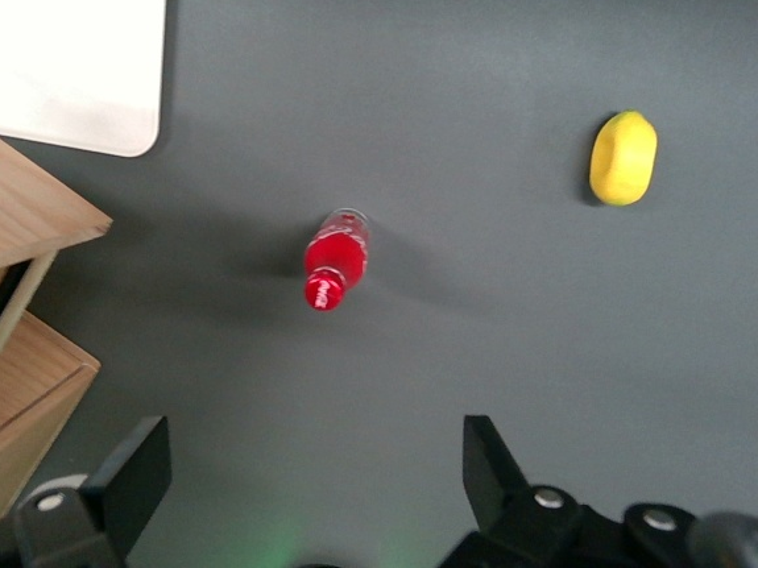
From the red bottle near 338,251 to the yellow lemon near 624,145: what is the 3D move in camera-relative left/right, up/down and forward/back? Right by 25.5 centimeters / up by 9.4 centimeters / forward by 4.0 centimeters
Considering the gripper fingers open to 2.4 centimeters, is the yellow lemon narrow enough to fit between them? No
